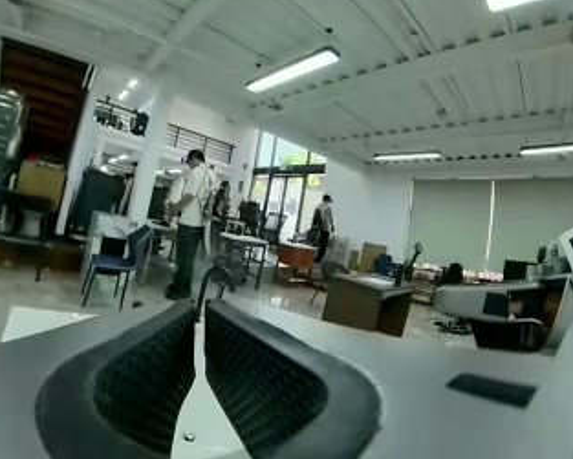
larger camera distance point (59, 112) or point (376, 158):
point (376, 158)
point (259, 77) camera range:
2.53 m
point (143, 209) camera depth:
2.96 m
